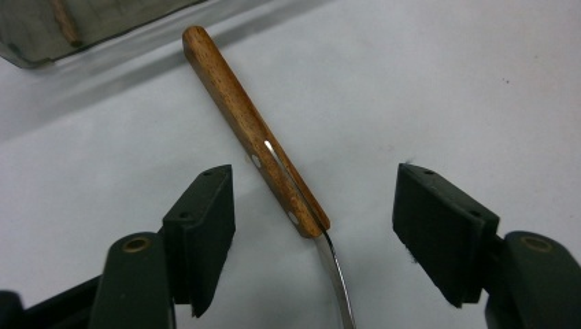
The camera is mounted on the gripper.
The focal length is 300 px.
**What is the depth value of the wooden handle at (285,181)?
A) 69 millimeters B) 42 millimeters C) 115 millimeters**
C) 115 millimeters

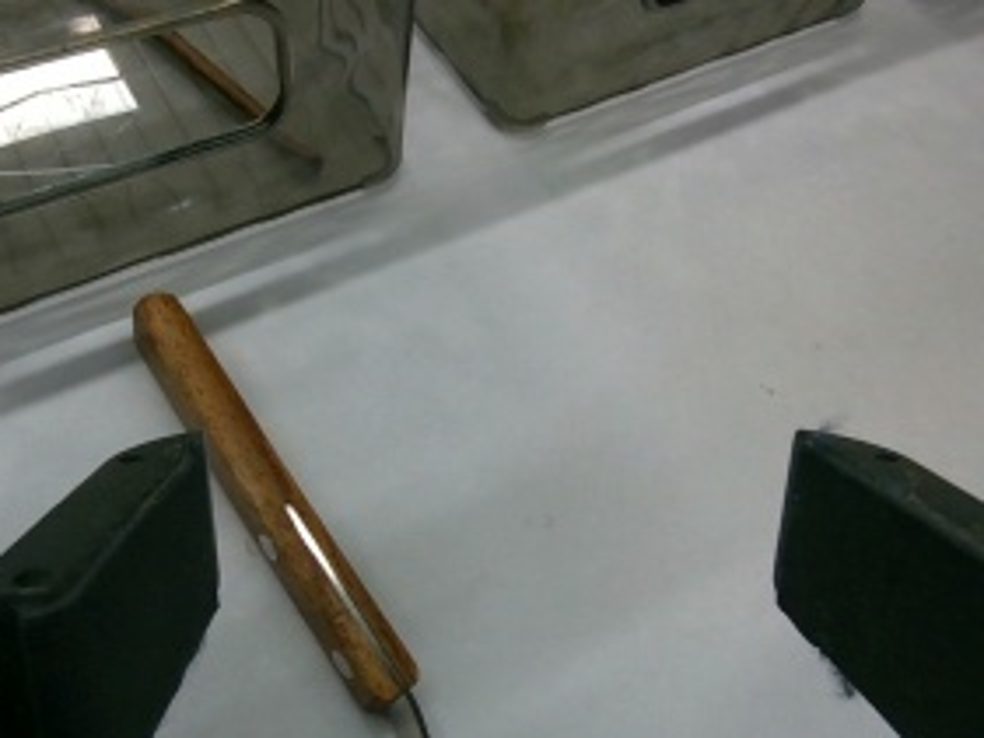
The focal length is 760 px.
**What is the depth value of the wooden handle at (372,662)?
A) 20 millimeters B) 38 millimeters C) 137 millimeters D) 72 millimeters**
C) 137 millimeters

